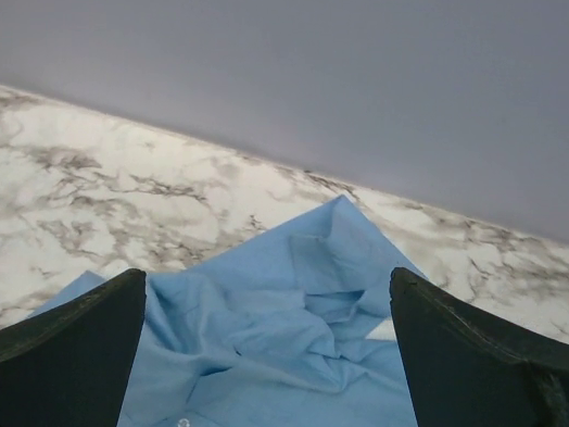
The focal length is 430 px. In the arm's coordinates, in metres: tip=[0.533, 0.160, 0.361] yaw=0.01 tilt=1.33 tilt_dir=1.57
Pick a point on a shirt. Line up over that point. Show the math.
Shirt: pixel (260, 380)
Where the gripper would land: (261, 374)
Gap right in the image ≈ -0.001 m
Gap up in the image ≈ -0.002 m
Image right, in the arm's axes = (cos(yaw), sin(yaw)) = (cos(0.01), sin(0.01)) = (1.000, 0.010)
Image up, in the arm's axes = (-sin(yaw), cos(yaw)) = (-0.010, 1.000)
Move = gap right · image right + gap up · image up = -0.001 · (1.000, 0.010) + (-0.002) · (-0.010, 1.000) = (-0.001, -0.002) m
Goal = tip + move = (0.533, 0.160) + (-0.001, -0.002) = (0.532, 0.158) m
Length of the move = √((-0.001)² + (-0.002)²) = 0.002 m
Lined up before moving (within 0.02 m)? 0.002 < 0.02, so yes
